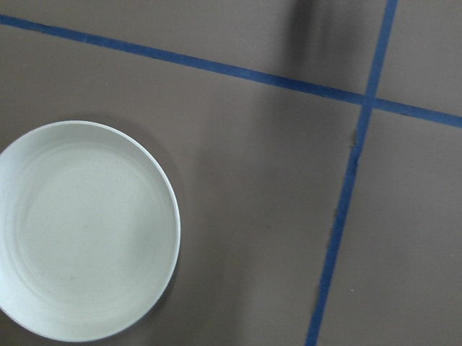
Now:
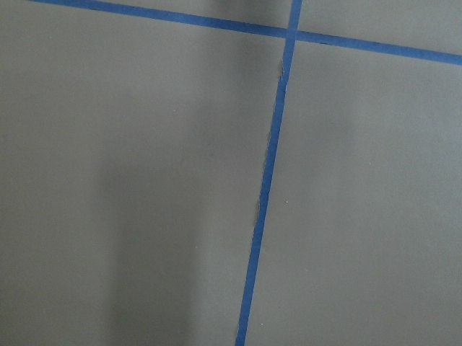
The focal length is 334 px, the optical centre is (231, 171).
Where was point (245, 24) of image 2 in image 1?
[317, 86]
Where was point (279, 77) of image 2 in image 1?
[351, 147]
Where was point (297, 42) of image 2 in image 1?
[374, 110]
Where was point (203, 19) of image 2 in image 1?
[271, 78]
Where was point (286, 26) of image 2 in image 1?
[362, 92]
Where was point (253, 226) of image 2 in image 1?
[310, 315]
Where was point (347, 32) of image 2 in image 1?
[432, 104]
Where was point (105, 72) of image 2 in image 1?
[159, 126]
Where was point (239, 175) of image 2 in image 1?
[298, 253]
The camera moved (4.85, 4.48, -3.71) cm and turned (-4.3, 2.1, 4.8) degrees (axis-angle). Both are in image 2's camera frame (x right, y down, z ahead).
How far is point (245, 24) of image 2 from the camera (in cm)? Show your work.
In image 1: (317, 86)
Lens distortion: small
With the camera's turn undone = (317, 86) rotated by (4.3, -2.1, -4.8) degrees = (297, 53)
Disparity in x = 297 - 245 = 52 px
Pixels from centre = 297 - 231 = 66 px
Depth = (focal length · move right - pixels from centre · move ahead) / disparity = (334 · 4.85 - 66 · (-3.71)) / 52 = (1619.9 - (-244.86)) / 52 = 1864.76 / 52 = 35.9 cm
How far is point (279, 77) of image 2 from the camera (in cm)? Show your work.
In image 1: (351, 147)
Lens distortion: small
With the camera's turn undone = (351, 147) rotated by (4.3, -2.1, -4.8) degrees = (335, 113)
Disparity in x = 335 - 279 = 56 px
Pixels from centre = 335 - 231 = 104 px
Depth = (focal length · move right - pixels from centre · move ahead) / disparity = (334 · 4.85 - 104 · (-3.71)) / 56 = (1619.9 - (-385.84)) / 56 = 2005.74 / 56 = 35.8 cm
